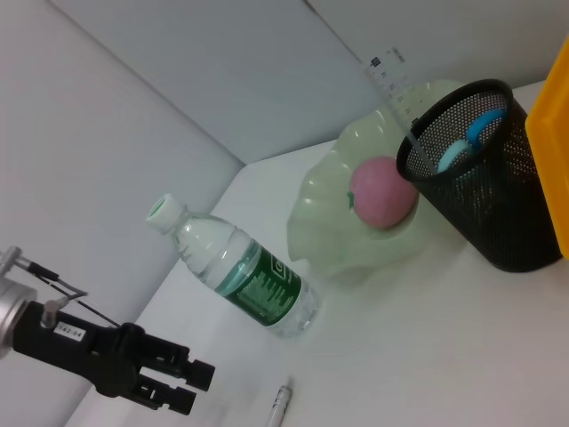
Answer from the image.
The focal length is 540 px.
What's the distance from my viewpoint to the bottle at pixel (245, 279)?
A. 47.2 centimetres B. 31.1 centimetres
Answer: A. 47.2 centimetres
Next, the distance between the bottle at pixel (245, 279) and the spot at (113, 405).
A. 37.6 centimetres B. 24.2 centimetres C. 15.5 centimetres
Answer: A. 37.6 centimetres
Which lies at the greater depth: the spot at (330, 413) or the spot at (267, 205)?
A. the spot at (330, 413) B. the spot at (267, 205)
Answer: B. the spot at (267, 205)
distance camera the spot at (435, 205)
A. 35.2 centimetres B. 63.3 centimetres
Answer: A. 35.2 centimetres
